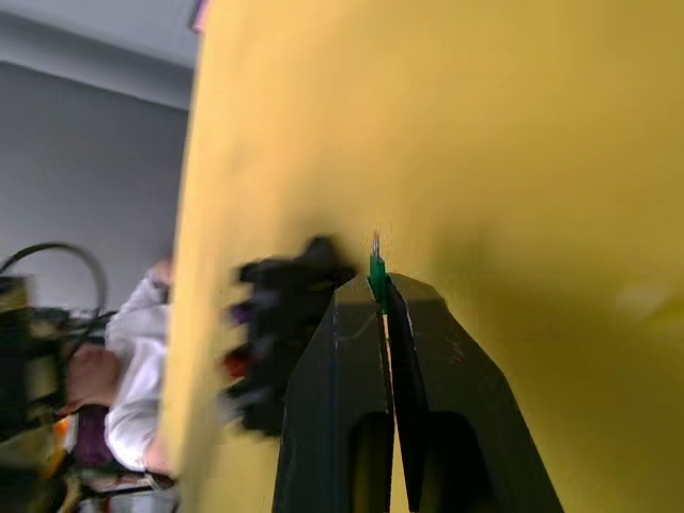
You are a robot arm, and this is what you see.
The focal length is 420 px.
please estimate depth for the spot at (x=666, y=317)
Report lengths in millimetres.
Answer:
61
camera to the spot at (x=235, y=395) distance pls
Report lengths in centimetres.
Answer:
14.6
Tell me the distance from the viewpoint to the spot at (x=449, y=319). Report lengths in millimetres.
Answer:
77
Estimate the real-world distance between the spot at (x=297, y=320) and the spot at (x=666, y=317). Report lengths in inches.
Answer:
4.0
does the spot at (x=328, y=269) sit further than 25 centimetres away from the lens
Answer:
No
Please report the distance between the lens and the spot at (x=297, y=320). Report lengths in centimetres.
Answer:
14.1
